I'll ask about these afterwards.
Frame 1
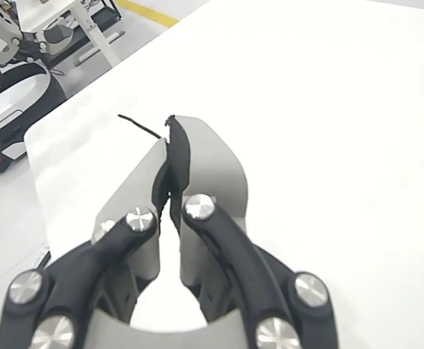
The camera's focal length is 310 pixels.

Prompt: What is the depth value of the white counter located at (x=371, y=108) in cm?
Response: Estimated at 34.6 centimetres.

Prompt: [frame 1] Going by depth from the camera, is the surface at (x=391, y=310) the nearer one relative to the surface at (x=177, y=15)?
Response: yes

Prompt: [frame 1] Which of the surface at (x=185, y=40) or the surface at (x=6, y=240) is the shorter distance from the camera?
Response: The surface at (x=185, y=40) is closer to the camera.

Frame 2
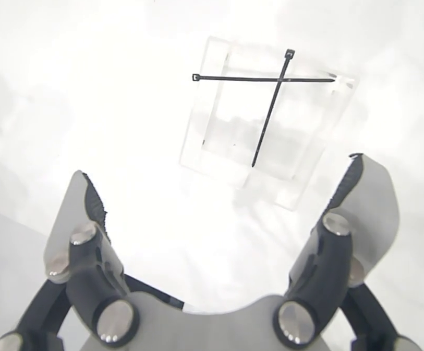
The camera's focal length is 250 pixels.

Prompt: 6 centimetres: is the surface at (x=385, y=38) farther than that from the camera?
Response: yes

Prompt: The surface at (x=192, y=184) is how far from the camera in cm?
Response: 23.2 centimetres.

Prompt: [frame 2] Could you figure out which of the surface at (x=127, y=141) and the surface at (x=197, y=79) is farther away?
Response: I'd go with the surface at (x=127, y=141).

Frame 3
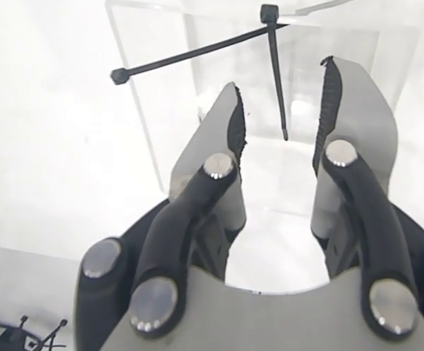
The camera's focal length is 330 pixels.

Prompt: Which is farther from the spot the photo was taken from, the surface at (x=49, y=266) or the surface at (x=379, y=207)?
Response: The surface at (x=49, y=266) is further.

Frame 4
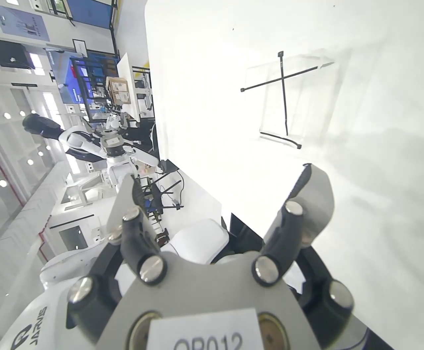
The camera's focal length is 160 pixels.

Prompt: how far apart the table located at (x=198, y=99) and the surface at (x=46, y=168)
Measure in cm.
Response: About 695.2 centimetres, straight-line.

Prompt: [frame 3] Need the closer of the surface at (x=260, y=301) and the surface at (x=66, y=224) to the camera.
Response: It's the surface at (x=260, y=301).

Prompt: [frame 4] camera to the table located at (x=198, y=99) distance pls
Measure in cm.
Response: About 38.8 centimetres.

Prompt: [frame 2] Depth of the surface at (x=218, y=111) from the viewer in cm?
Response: Around 19.7 centimetres.

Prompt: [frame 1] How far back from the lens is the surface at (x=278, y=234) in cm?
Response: Roughly 30.1 centimetres from the viewpoint.

